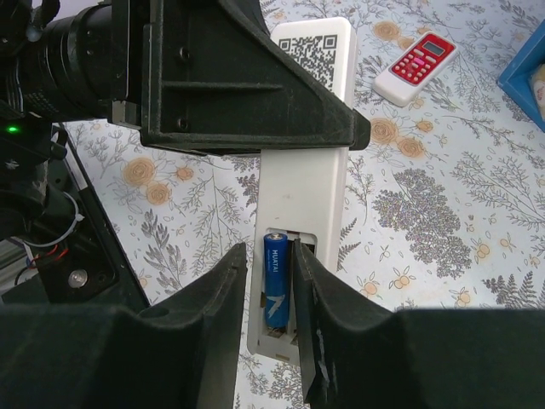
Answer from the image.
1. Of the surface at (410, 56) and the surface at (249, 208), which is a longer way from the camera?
surface at (410, 56)
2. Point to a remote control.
(306, 184)
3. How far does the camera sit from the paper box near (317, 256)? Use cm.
no paper box in view
